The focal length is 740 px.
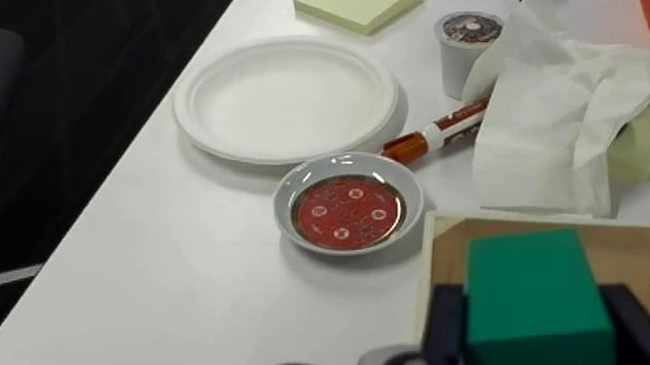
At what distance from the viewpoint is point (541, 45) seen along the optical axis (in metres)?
0.502

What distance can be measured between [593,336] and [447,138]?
0.328 metres

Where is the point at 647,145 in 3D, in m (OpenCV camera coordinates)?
(0.199, -0.023, 0.440)

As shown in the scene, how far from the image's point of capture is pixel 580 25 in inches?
22.75

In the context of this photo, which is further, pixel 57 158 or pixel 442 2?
pixel 57 158

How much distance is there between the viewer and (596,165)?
0.398 metres

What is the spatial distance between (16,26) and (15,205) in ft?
2.571

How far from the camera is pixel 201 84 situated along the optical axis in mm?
528

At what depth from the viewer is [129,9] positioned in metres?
2.273

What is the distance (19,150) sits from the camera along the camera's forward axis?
1.763 metres

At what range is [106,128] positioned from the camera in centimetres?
182.0

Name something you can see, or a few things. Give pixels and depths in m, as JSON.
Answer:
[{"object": "red-bottomed dish", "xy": [349, 212], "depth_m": 0.427}, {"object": "white plate", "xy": [286, 98], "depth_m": 0.524}, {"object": "green block", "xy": [542, 341], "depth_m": 0.138}]

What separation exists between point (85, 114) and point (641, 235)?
171.2 centimetres

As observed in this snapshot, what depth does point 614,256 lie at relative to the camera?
1.098 ft

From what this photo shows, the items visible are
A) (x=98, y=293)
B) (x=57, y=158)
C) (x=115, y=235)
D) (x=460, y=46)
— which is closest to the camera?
(x=98, y=293)

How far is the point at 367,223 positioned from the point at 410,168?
0.060m

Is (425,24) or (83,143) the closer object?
(425,24)

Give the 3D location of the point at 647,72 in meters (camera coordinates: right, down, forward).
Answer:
(0.191, -0.065, 0.425)
